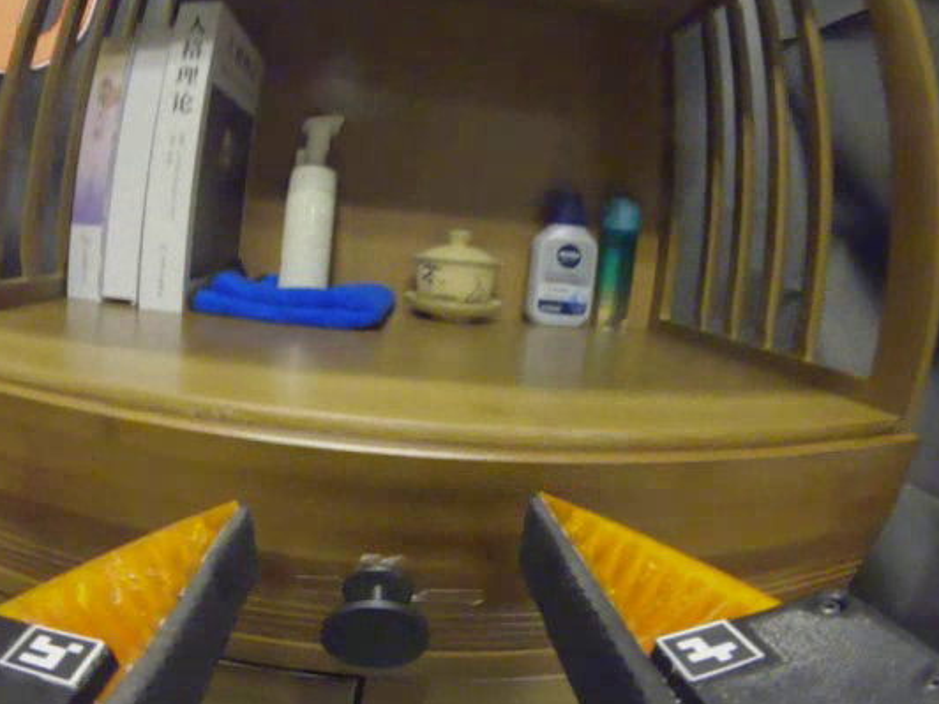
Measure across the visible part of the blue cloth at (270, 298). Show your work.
Real span ≈ 14.7 cm
Endpoints: (195, 293), (390, 308)
Span in pixels = √((390 - 195)² + (308 - 293)²) = 196 px
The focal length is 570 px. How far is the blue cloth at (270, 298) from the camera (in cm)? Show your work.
Distance from the camera = focal length × real span / span in pixels = 570 × 14.7 / 196 = 42.8 cm
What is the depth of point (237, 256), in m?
0.537
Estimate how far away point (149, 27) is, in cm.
36.9
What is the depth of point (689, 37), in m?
0.469
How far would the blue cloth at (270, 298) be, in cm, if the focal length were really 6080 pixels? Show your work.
Distance from the camera = focal length × real span / span in pixels = 6080 × 14.7 / 196 = 456.0 cm
